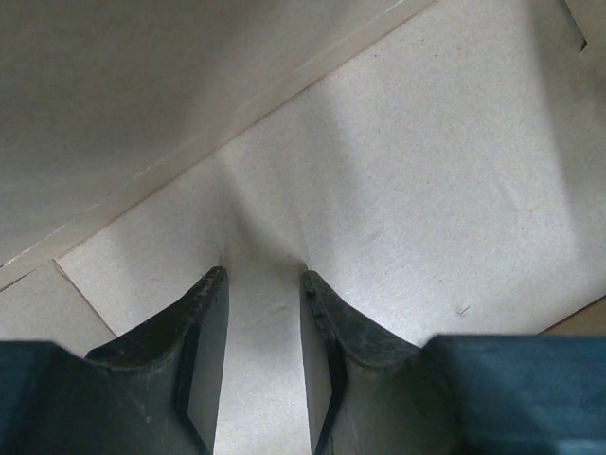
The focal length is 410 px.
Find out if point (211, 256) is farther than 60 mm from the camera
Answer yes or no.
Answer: yes
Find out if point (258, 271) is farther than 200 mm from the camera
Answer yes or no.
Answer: no
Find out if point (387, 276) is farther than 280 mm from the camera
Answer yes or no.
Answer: no
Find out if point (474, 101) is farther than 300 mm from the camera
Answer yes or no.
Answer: no
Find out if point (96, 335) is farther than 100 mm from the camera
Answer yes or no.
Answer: yes
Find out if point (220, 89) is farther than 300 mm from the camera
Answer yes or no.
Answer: no
